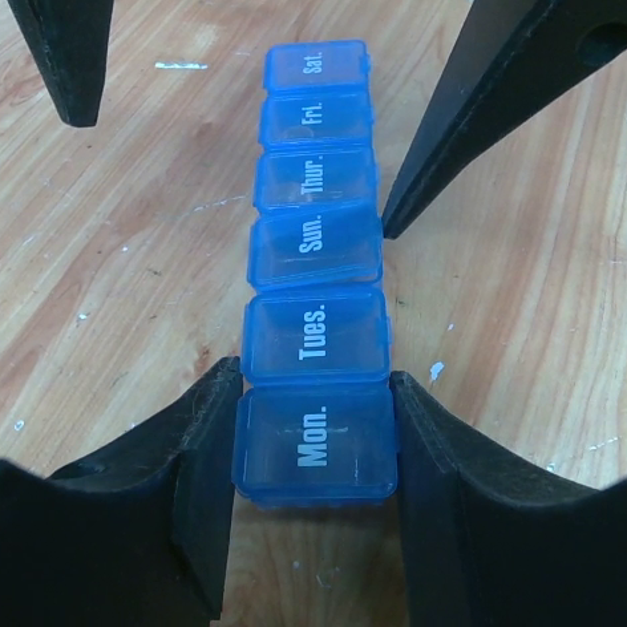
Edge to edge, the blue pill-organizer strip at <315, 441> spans 1.5in.
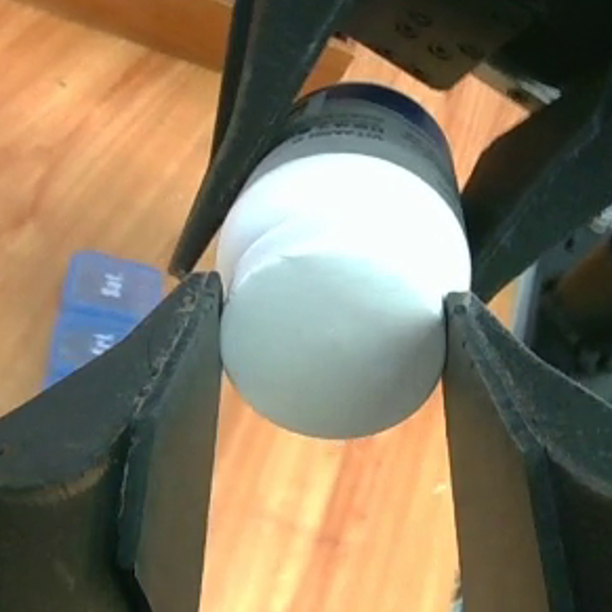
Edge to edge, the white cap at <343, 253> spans 1.4in.
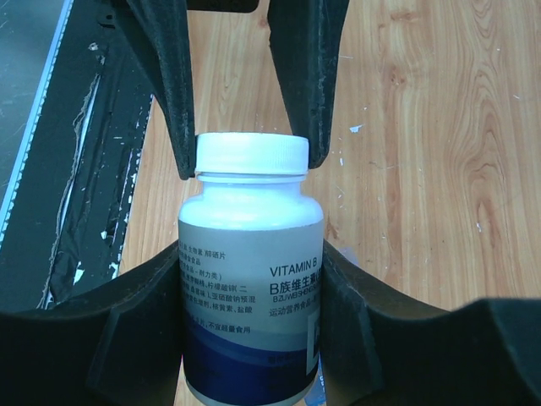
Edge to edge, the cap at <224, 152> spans 0.5in.
